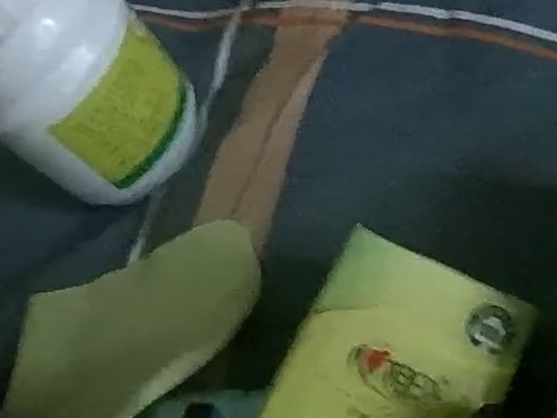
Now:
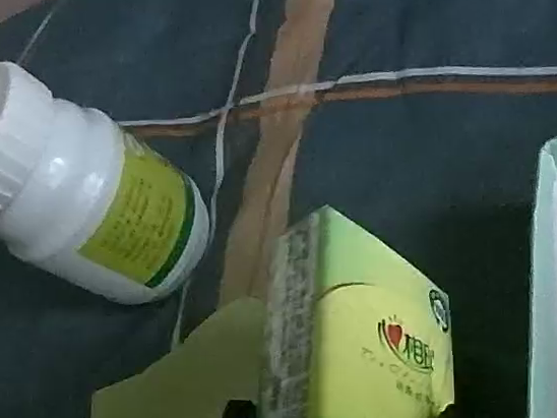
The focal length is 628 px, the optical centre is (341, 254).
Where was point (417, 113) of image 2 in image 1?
[460, 61]
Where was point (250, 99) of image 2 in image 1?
[270, 4]
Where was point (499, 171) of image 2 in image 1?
[545, 145]
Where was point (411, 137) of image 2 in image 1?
[449, 86]
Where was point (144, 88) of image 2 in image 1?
out of view
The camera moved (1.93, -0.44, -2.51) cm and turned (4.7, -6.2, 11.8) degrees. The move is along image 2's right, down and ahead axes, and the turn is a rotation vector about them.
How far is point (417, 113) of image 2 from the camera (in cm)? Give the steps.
Same point in image 1: (460, 61)
Lens distortion: too large to triangulate
Depth by eye ≈ 20.9 cm
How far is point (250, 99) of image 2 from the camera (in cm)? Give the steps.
Same point in image 1: (270, 4)
Lens distortion: too large to triangulate
Depth by eye ≈ 25.2 cm
